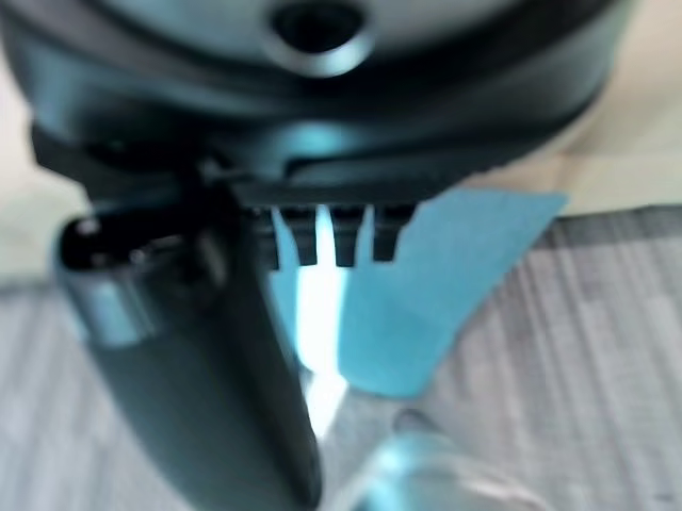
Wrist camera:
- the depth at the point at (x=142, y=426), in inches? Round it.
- 3in
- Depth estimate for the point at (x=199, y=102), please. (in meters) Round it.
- 0.05m
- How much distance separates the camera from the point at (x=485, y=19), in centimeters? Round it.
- 4cm
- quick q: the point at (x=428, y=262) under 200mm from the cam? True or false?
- false
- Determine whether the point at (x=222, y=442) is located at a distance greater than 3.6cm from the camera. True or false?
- true
